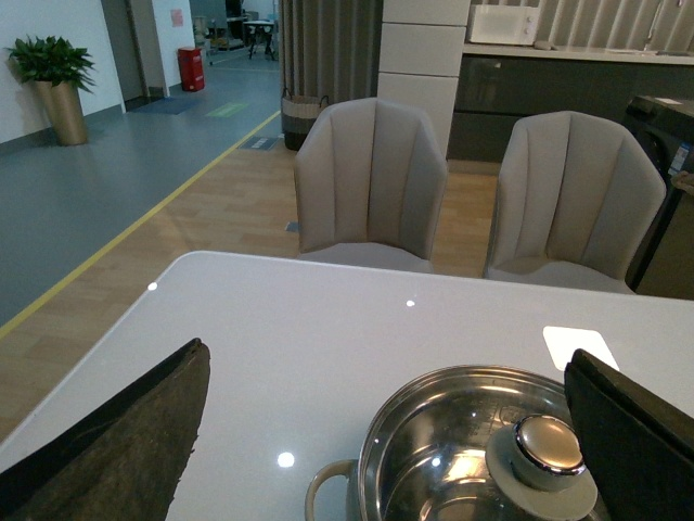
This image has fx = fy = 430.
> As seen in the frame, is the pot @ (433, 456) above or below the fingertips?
Below.
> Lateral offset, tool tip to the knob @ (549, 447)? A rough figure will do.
5 in to the right.
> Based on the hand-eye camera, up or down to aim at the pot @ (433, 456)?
Down.
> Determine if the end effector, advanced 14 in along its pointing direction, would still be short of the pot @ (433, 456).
No.
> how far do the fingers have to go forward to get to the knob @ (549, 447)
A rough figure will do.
4 in.
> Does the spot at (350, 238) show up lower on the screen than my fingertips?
No.
